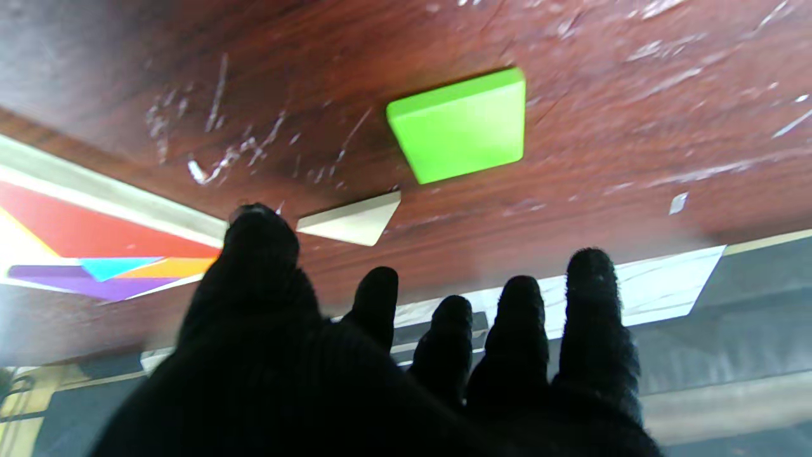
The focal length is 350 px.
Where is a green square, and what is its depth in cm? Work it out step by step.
Location: (458, 122)
Edges: (400, 145), (524, 112)
Size in the image = sqrt((524 - 400)^2 + (145 - 112)^2) = 128 px
Actual size: about 5.0 cm
Distance from the camera = focal length * actual size / size in the image = 350 * 5.0 / 128 = 13.7 cm
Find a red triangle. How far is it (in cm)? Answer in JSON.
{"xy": [80, 232], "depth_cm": 16.3}
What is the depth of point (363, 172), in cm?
16.7
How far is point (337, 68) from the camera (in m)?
0.112
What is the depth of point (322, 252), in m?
0.249
